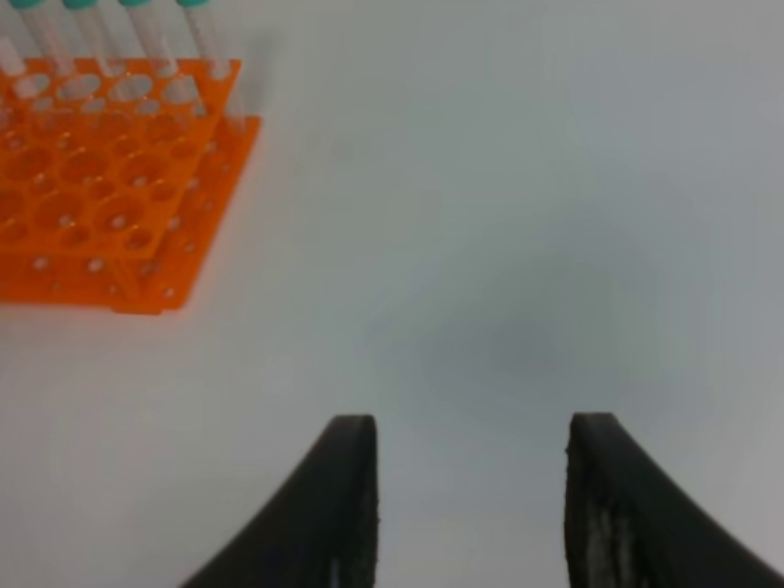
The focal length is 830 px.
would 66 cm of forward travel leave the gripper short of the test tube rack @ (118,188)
no

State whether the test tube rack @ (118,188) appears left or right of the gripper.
I'd say left.

